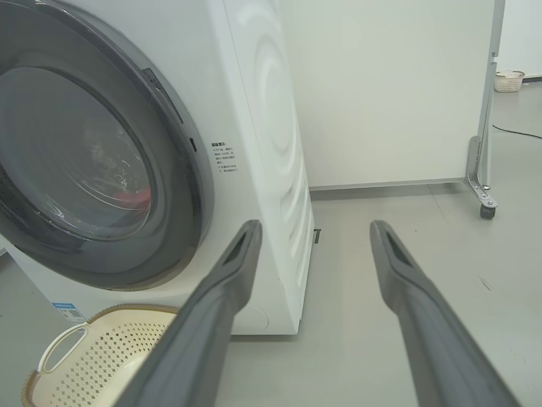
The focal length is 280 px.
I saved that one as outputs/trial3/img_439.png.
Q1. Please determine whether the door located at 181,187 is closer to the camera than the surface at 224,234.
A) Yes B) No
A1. A) Yes

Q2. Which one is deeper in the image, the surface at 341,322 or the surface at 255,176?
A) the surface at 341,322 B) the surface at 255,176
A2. A) the surface at 341,322

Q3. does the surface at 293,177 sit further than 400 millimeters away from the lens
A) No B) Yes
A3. B) Yes

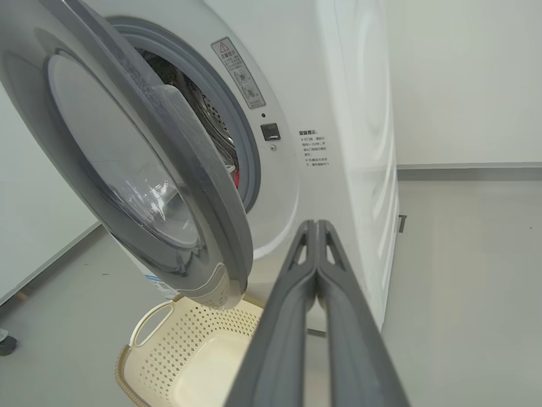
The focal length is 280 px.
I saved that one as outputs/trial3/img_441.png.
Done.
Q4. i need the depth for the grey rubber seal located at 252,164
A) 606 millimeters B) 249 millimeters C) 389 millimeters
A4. C) 389 millimeters

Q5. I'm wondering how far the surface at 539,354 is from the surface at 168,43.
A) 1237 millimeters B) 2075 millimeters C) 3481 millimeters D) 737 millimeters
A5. D) 737 millimeters

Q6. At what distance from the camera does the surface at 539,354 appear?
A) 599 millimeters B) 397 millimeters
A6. B) 397 millimeters

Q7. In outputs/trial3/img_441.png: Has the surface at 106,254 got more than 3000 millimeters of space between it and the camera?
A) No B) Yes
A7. A) No

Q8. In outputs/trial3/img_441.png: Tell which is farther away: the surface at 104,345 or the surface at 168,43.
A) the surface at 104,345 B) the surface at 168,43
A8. A) the surface at 104,345

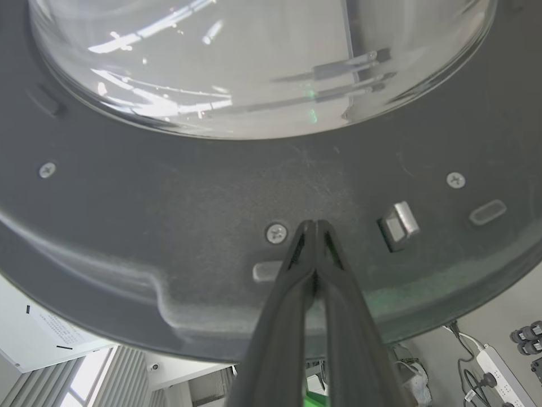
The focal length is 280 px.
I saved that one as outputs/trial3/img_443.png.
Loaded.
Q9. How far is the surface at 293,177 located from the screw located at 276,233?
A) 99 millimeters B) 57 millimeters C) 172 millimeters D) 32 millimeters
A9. D) 32 millimeters

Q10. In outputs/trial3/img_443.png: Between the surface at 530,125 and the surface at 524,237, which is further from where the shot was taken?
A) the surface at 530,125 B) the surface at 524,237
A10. A) the surface at 530,125

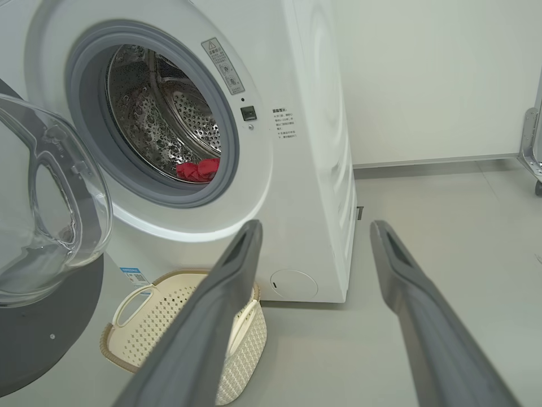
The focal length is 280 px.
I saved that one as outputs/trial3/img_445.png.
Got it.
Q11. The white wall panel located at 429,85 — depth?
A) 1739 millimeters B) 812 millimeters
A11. B) 812 millimeters

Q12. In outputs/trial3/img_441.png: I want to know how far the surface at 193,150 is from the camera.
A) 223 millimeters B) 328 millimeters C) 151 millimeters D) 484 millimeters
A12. A) 223 millimeters

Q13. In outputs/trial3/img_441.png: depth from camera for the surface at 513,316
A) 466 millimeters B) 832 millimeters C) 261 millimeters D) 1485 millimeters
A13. A) 466 millimeters

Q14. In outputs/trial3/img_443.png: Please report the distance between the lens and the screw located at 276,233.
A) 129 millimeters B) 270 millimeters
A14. A) 129 millimeters

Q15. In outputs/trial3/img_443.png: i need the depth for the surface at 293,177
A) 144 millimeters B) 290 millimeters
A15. A) 144 millimeters

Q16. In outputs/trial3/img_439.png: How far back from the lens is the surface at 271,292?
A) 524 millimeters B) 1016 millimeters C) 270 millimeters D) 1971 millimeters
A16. A) 524 millimeters

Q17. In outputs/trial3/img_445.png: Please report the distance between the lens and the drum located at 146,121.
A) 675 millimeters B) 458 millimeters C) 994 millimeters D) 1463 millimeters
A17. A) 675 millimeters

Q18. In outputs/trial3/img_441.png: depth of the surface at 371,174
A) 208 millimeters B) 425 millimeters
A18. B) 425 millimeters

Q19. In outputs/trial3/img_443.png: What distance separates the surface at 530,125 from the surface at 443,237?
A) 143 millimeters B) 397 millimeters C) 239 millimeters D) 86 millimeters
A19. D) 86 millimeters

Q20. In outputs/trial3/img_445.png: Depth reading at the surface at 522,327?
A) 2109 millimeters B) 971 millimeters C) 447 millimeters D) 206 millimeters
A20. C) 447 millimeters

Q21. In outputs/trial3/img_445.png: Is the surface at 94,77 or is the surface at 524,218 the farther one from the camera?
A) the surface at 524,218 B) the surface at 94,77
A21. A) the surface at 524,218

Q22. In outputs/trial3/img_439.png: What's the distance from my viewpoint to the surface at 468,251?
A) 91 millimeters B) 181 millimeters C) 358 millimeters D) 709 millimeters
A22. D) 709 millimeters

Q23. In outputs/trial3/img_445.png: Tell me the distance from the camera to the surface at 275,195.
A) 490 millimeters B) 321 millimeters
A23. A) 490 millimeters

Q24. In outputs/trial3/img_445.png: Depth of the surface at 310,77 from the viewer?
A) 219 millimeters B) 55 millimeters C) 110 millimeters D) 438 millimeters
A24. D) 438 millimeters

